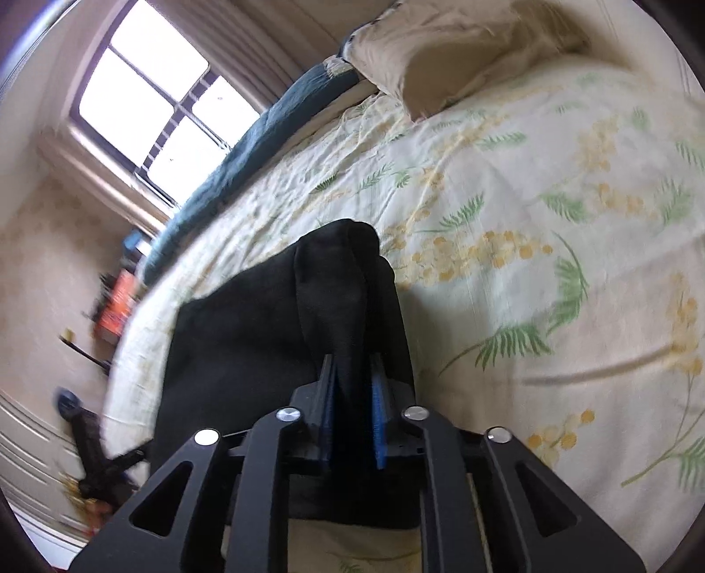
Which object, pixel 474,403 or pixel 310,271, has more distance to the camera? Answer: pixel 310,271
Does pixel 474,320 appear deeper in the image than pixel 583,368? Reply YES or NO. Answer: YES
Between pixel 519,239 and pixel 565,261, which is further from where the shot was taken? Answer: pixel 519,239
distance from camera to pixel 395,344 in mm? A rough figure will do. Answer: 124 mm
distance from pixel 583,368 to pixel 519,239 in mm? A rough figure will do. Answer: 85 mm
